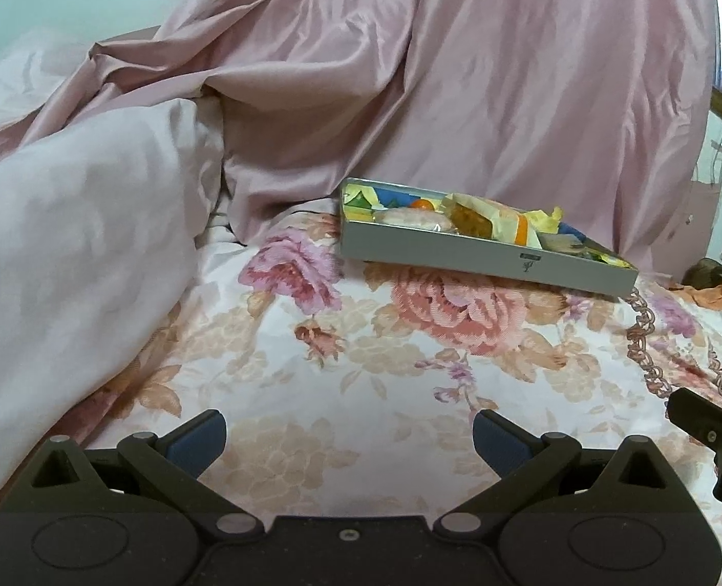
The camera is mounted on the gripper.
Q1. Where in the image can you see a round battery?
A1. I can't find the round battery in this picture.

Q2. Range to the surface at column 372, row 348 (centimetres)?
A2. approximately 34.7 cm

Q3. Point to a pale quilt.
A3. column 48, row 255

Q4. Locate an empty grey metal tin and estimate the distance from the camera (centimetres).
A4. I don't see the empty grey metal tin anywhere in the frame.

